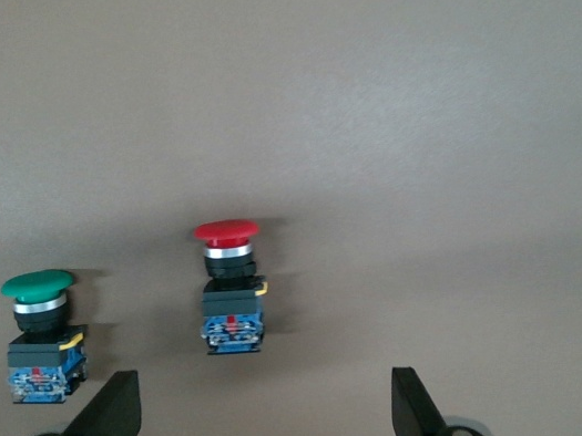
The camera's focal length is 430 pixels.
1. what depth is the spot at x=306, y=374 at
approximately 28.7 centimetres
2. Find a red button and give the pixel. Don't guess: give unknown if it isn't shown.
x=230, y=287
3. Guess how far the spot at x=236, y=210 is from the lens.
approximately 27.6 centimetres
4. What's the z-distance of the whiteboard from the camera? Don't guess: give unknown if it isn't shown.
unknown
5. Give the depth of the green-capped button relative to the camera. Don't guess: give unknown if it isn't shown.
approximately 26.2 centimetres
